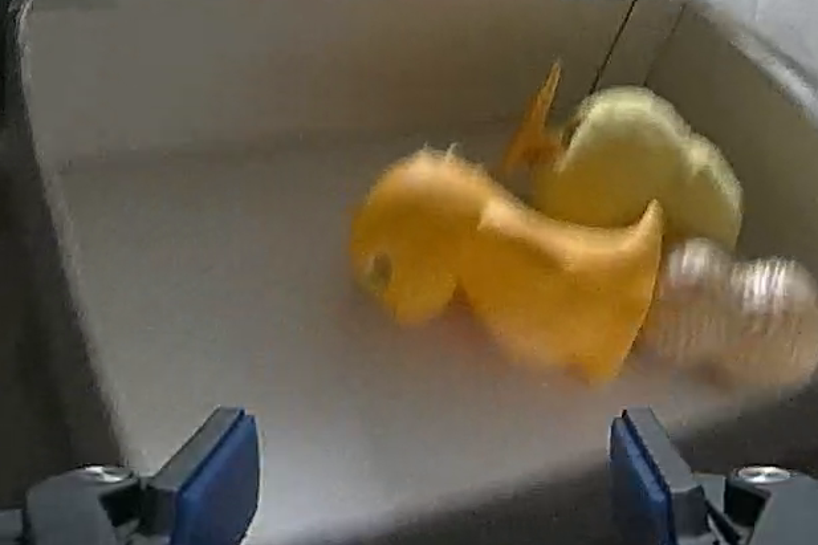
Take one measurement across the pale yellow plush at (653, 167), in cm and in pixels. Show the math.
Real size ≈ 8.8 cm
Opposite edges: (517, 133), (741, 189)
Apparent size = √((741 - 517)² + (189 - 133)²) = 231 px
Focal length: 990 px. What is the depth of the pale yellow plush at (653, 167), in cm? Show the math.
Distance = focal length · real size / apparent size = 990 · 8.8 / 231 = 37.7 cm
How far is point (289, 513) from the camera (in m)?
0.26
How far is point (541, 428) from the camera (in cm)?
30.7
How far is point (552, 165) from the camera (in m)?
0.35
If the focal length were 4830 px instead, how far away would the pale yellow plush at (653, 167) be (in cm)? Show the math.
Distance = focal length · real size / apparent size = 4830 · 8.8 / 231 = 184.0 cm
